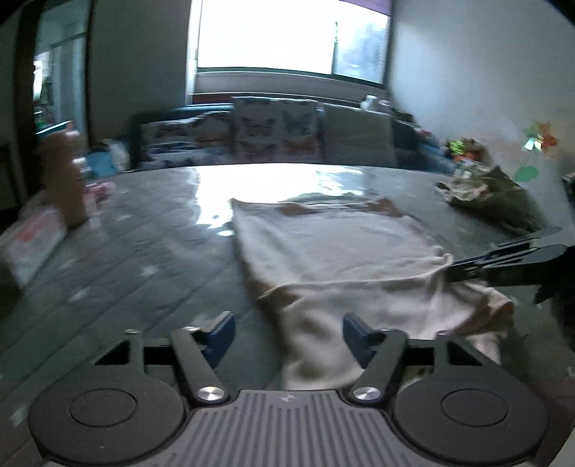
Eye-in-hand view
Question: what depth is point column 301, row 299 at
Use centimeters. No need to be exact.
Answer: 22 centimeters

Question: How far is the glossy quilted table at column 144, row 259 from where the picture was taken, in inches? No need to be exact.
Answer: 11 inches

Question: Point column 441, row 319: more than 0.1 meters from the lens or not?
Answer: yes

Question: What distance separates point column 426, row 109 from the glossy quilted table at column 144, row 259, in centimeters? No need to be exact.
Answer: 269 centimeters

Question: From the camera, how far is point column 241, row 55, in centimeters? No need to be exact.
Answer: 208 centimeters

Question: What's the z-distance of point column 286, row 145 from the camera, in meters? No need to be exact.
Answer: 1.71 meters

